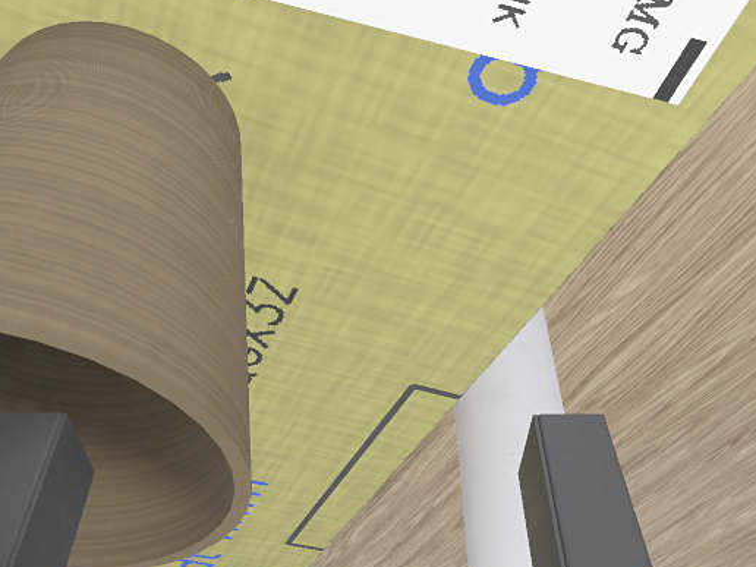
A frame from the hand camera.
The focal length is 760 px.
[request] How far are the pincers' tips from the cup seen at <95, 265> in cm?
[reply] 4.2
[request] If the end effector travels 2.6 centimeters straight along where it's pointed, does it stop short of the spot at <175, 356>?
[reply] No
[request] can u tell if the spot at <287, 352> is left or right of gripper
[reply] left
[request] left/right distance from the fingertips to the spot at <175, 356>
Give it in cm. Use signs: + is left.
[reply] 2.0
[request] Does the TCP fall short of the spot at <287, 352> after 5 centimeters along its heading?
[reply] Yes
